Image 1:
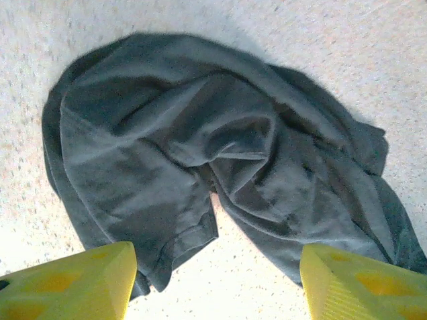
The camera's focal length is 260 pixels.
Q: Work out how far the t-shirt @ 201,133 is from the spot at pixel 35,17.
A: ~0.187 m.
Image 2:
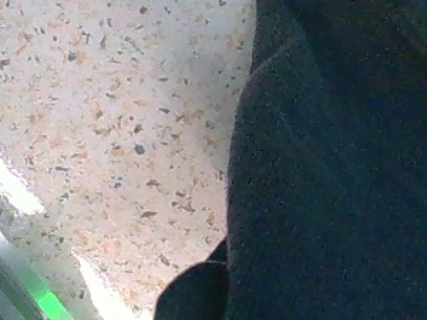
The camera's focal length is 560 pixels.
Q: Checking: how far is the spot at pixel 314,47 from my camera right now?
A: ~0.175 m.
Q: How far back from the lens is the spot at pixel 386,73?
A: ~0.182 m.
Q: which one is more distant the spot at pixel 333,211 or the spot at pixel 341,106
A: The spot at pixel 341,106.
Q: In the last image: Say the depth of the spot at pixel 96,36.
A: ~0.187 m.
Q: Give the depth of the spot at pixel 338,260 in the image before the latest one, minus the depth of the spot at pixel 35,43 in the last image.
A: -0.112 m.
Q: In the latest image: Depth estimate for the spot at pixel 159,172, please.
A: ~0.195 m.
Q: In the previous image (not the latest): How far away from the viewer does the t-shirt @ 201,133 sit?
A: ~0.231 m.
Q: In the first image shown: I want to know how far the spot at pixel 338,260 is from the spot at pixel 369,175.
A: ~0.254 m.
